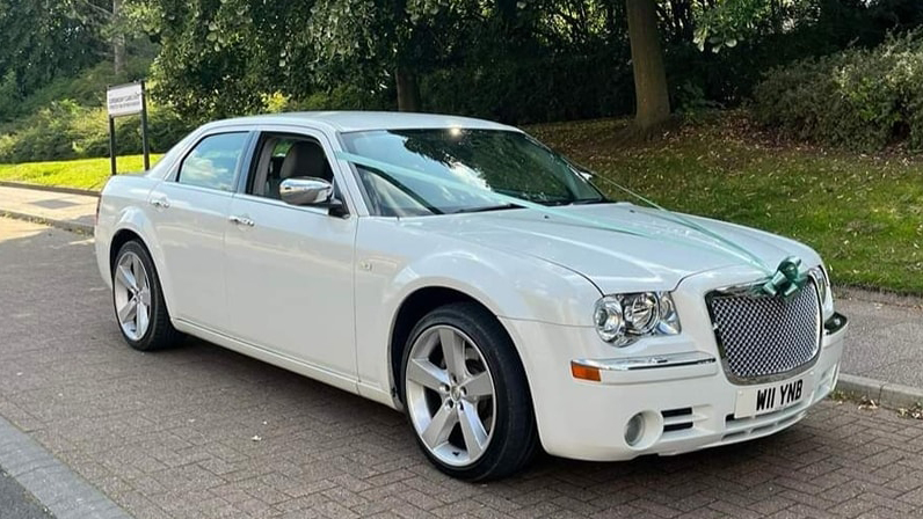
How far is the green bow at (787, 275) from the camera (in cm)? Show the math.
Opposite edges: (800, 258), (769, 296)
Actual size: about 21.8 cm
Size in the image = sqrt((800 - 769)^2 + (296 - 258)^2) = 49 px
Focal length: about 910 px
Distance = focal length * actual size / size in the image = 910 * 21.8 / 49 = 404.9 cm
